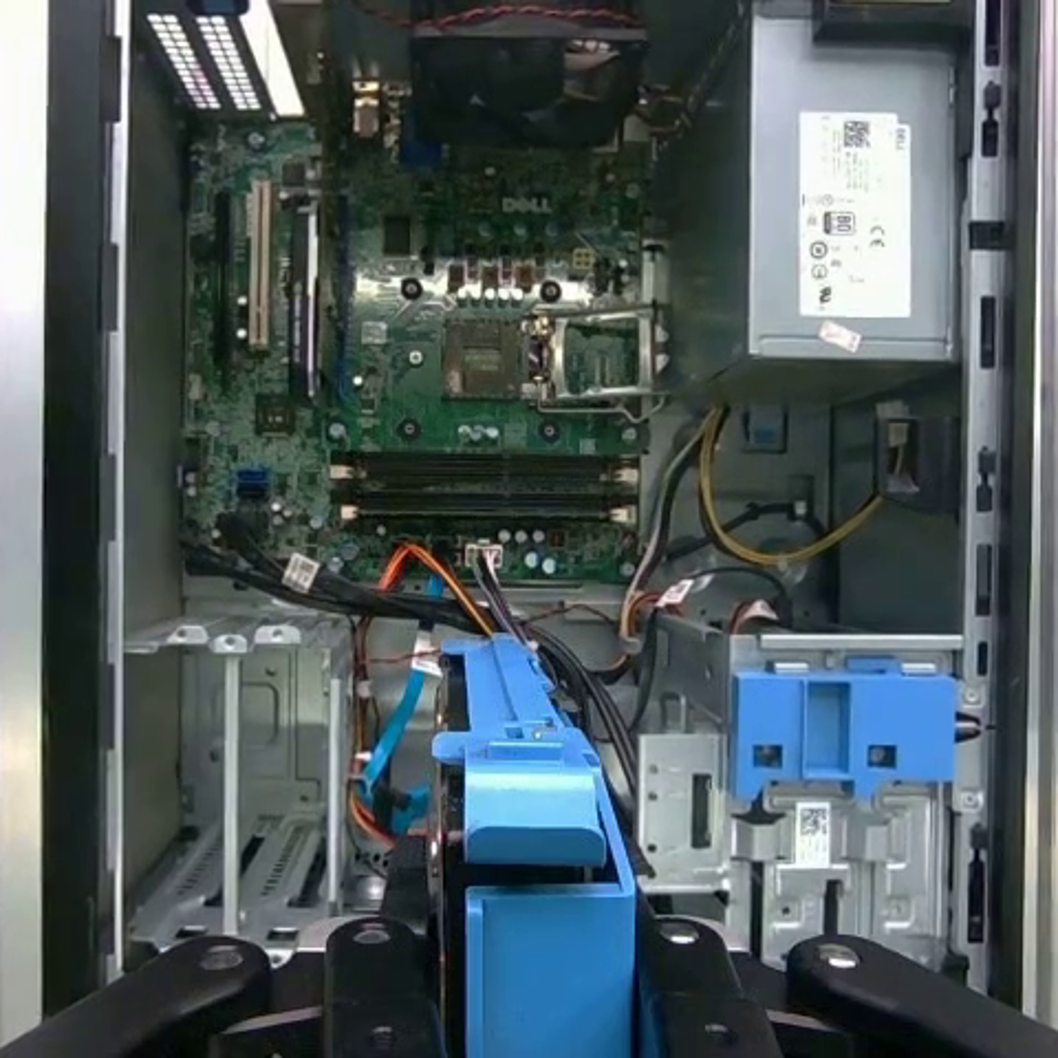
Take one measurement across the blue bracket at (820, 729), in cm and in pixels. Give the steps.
Real span ≈ 8.2 cm
Edges: (735, 733), (955, 725)
Span in pixels = √((955 - 735)² + (733 - 725)²) = 220 px
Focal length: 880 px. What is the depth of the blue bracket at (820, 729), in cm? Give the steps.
Depth = focal length · real span / span in pixels = 880 · 8.2 / 220 = 32.8 cm
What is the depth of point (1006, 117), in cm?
31.9
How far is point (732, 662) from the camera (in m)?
0.326
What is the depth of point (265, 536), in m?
0.463
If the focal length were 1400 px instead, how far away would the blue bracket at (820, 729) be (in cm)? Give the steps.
Depth = focal length · real span / span in pixels = 1400 · 8.2 / 220 = 52.2 cm
